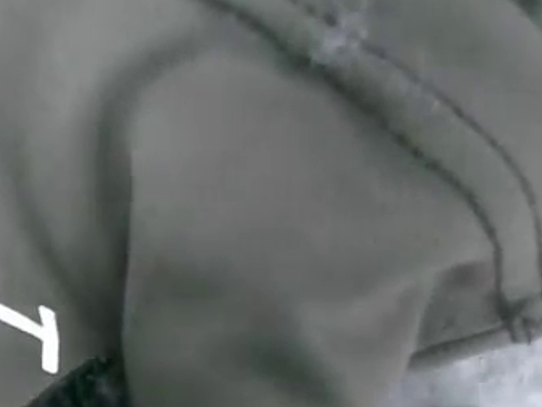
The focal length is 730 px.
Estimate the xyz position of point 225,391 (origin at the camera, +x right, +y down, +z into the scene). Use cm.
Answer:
(-0.7, 2.9, 11.2)

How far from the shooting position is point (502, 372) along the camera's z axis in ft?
0.547

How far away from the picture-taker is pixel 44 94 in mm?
125

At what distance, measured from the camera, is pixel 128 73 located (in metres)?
0.124

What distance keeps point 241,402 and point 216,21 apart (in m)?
0.063

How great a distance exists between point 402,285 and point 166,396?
42 millimetres

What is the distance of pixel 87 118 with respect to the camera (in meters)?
0.125

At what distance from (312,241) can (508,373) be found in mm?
78

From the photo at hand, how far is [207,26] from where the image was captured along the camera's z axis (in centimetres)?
12.5

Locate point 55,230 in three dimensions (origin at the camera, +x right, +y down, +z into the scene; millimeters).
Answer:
(-39, 5, 130)

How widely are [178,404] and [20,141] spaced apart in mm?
54

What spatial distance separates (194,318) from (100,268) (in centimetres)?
2.4

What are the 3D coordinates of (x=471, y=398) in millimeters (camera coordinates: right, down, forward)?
(46, 45, 167)

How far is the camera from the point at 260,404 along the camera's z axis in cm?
11.0

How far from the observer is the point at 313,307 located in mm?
114

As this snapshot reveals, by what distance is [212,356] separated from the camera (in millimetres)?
114

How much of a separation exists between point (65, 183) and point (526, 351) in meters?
0.109

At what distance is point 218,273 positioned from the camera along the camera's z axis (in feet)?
0.380
